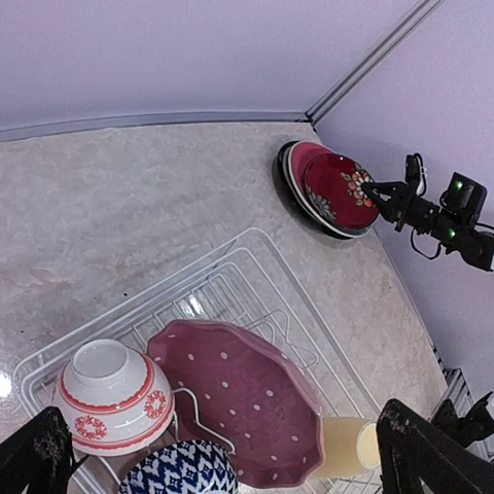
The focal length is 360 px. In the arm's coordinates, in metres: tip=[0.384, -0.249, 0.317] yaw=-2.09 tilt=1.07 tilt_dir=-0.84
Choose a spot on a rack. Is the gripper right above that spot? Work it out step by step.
Rack: pixel (244, 285)
Going straight down, the gripper lands at: (97, 431)
Error right in the image ≈ 0.207 m
Error up in the image ≈ 0.207 m
Image right, in the arm's axes = (cos(yaw), sin(yaw)) = (cos(-2.09), sin(-2.09)) = (-0.496, -0.868)
Image up, in the arm's axes = (-sin(yaw), cos(yaw)) = (0.868, -0.496)
Move = error right × image right + error up × image up = 0.207 × (-0.496, -0.868) + 0.207 × (0.868, -0.496) = (0.077, -0.282) m
Target = tip + move = (0.384, -0.249) + (0.077, -0.282) = (0.461, -0.531) m
Length of the move = √(0.077² + (-0.282)²) = 0.292 m
Lined up (within 0.02 m)? 0.292 ≥ 0.02, so no
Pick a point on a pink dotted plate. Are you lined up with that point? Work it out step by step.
Pink dotted plate: pixel (255, 398)
Going straight down, the gripper lands at: (97, 431)
Error right in the image ≈ 0.117 m
Error up in the image ≈ 0.029 m
Image right, in the arm's axes = (cos(yaw), sin(yaw)) = (cos(-2.09), sin(-2.09)) = (-0.496, -0.868)
Image up, in the arm's axes = (-sin(yaw), cos(yaw)) = (0.868, -0.496)
Move = error right × image right + error up × image up = 0.117 × (-0.496, -0.868) + 0.029 × (0.868, -0.496) = (-0.033, -0.116) m
Target = tip + move = (0.384, -0.249) + (-0.033, -0.116) = (0.351, -0.365) m
Length of the move = √((-0.033)² + (-0.116)²) = 0.121 m
Lined up (within 0.02 m)? 0.121 ≥ 0.02, so no
